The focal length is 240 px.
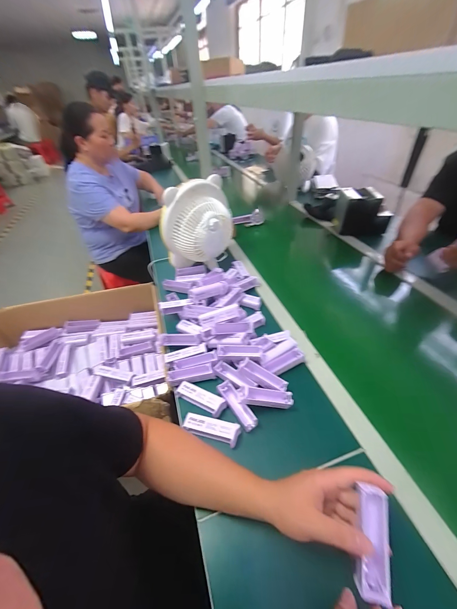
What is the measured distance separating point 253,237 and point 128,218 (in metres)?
0.581

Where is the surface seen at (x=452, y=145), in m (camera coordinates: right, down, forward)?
(1.162, -0.827, 1.267)

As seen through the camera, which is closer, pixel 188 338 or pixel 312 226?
pixel 188 338

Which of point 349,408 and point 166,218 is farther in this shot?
point 166,218

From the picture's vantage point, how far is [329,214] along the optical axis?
3.706 feet

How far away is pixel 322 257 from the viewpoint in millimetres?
1192

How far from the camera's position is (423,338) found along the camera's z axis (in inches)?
48.81

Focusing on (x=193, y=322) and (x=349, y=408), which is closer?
(x=349, y=408)

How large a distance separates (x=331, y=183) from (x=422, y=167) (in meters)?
0.557

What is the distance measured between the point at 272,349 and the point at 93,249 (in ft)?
4.043

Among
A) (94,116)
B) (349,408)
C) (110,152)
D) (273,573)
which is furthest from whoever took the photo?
(110,152)

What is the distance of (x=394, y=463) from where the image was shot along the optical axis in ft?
1.328

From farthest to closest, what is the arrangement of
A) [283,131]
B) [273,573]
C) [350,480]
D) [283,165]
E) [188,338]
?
[283,131]
[283,165]
[188,338]
[273,573]
[350,480]

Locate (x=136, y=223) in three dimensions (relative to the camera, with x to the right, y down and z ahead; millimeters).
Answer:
(-428, -374, 1129)

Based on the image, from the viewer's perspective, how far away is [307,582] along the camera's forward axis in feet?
1.085

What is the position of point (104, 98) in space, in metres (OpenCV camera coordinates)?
(-1.049, -1.746, 2.067)

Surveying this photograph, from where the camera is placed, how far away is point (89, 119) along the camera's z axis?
1051 mm

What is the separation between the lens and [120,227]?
1.147 meters

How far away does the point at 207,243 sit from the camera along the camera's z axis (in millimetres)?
756

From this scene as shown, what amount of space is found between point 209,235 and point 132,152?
210.2cm

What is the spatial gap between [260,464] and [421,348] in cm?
121.8

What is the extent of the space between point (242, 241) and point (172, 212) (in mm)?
432

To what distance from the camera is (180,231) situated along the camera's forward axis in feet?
2.394
